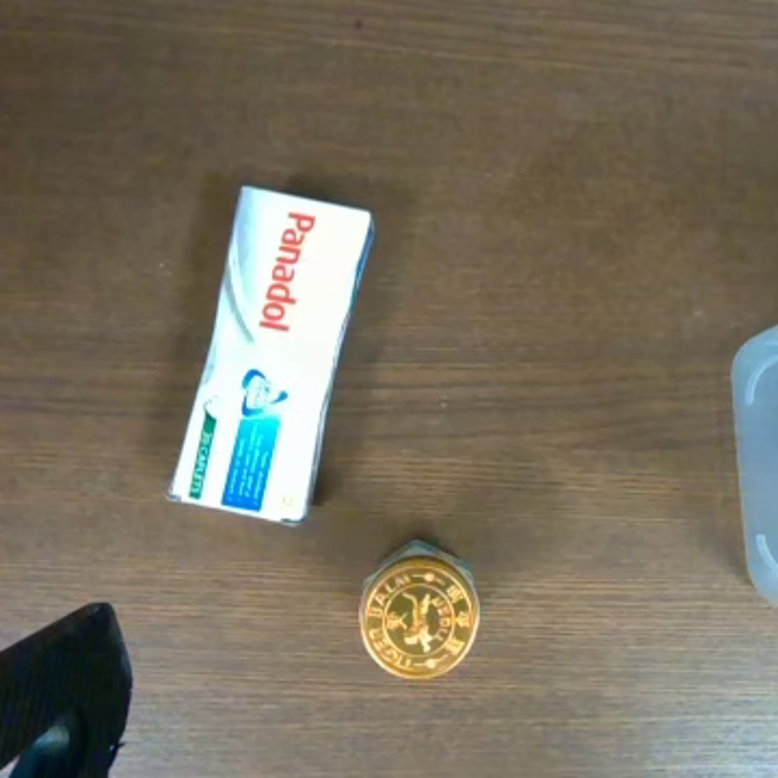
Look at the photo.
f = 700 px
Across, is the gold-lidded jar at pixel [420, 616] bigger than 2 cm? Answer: Yes
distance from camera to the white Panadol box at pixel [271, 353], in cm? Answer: 25.8 cm.
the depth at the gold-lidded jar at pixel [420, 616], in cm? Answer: It's roughly 23.0 cm from the lens.
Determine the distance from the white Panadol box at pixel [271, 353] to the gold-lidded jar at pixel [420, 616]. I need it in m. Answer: Roughly 0.108 m.
